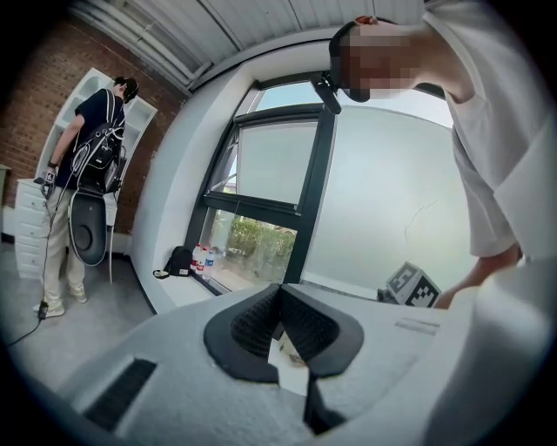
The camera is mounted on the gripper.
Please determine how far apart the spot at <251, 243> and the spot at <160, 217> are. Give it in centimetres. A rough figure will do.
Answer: 70 cm.
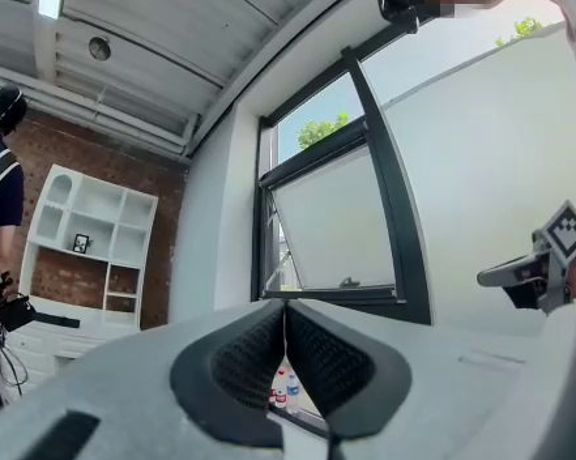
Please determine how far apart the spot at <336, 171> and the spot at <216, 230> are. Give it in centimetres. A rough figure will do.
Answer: 81 cm.
